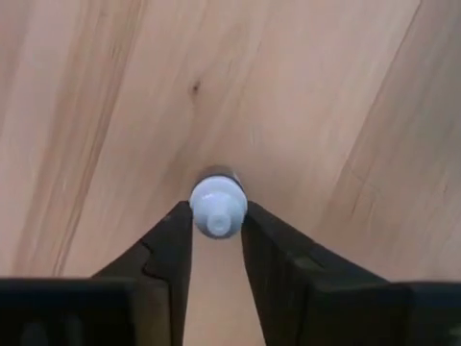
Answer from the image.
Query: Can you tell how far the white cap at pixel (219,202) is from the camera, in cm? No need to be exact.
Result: 9 cm
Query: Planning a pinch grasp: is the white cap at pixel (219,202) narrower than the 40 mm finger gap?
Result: yep
